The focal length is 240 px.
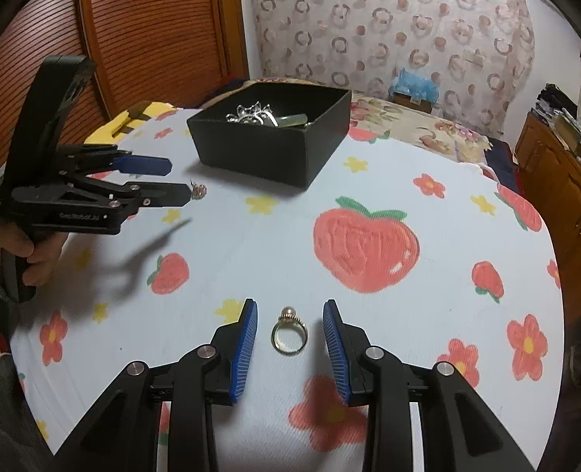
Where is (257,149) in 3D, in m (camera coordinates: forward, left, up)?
(0.191, 0.028, 0.073)

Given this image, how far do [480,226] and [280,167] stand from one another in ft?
0.618

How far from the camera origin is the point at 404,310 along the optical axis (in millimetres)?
130

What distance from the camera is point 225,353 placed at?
0.259 ft

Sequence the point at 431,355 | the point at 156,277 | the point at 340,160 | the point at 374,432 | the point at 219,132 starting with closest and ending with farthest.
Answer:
the point at 374,432, the point at 431,355, the point at 156,277, the point at 219,132, the point at 340,160

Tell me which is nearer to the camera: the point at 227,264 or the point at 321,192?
the point at 227,264

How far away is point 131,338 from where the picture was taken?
0.126 m

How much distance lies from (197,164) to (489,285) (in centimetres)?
30.1

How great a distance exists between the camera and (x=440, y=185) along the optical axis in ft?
0.662

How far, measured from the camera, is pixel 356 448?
8.2 centimetres

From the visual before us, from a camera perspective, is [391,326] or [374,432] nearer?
[374,432]

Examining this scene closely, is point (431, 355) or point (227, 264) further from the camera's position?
point (227, 264)

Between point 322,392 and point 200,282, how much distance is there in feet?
0.341

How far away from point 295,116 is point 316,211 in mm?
115

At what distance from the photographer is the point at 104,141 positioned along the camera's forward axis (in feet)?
1.598

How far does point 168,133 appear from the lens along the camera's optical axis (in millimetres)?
319

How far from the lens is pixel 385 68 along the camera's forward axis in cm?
144.9

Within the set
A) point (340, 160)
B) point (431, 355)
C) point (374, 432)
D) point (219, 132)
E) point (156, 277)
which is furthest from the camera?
point (340, 160)

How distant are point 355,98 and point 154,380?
4.413 feet

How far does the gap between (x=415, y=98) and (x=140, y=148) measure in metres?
1.768

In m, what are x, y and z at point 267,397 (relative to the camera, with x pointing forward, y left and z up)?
(0.105, 0.012, -0.085)

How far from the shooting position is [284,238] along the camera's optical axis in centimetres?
17.1

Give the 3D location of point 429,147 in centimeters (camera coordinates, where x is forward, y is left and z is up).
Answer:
(78.8, -54.9, 35.6)
